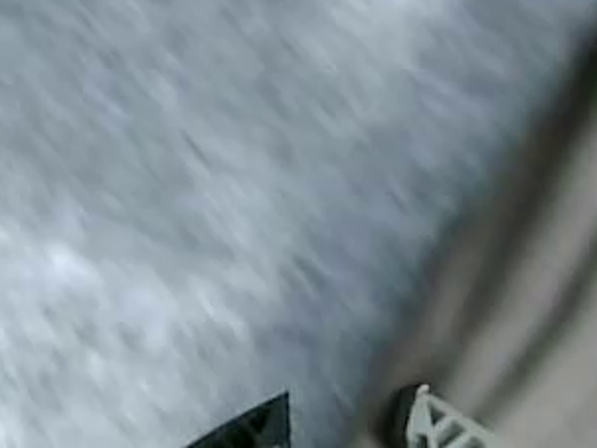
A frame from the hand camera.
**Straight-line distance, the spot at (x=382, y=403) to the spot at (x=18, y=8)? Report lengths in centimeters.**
8.0 cm.

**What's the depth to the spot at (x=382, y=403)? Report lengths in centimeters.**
14.3 cm.

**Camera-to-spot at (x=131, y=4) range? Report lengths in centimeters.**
12.9 cm.

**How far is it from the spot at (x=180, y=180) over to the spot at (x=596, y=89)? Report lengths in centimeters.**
6.2 cm.

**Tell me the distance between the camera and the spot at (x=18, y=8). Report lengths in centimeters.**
13.0 cm.

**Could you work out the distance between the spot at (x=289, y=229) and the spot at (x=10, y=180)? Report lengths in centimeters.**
4.2 cm.

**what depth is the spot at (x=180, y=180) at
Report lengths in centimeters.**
13.5 cm.

